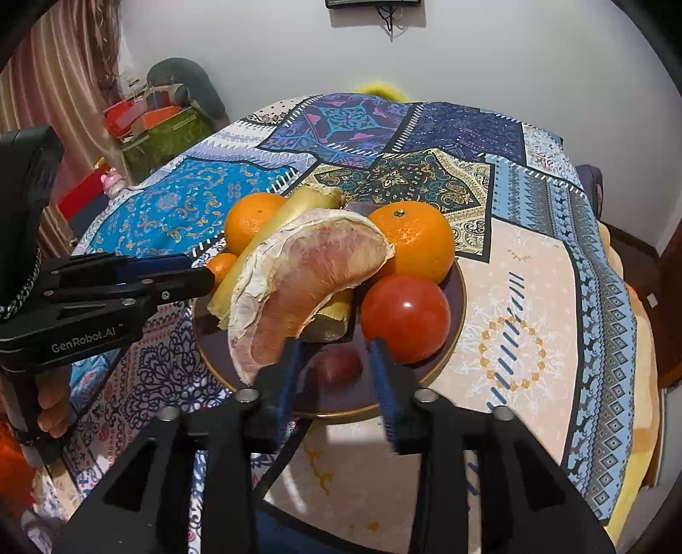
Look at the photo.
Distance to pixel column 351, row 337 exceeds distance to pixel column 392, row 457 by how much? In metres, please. About 0.045 meters further away.
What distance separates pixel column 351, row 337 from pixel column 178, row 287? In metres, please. They're about 0.108 meters apart.
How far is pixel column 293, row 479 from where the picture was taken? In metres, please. It's about 0.112 meters away.
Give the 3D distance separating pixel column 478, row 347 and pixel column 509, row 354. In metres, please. approx 0.024 meters
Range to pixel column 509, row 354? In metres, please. About 0.141 meters from the camera.
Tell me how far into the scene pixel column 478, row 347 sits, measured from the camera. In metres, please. It's about 0.149 meters away.
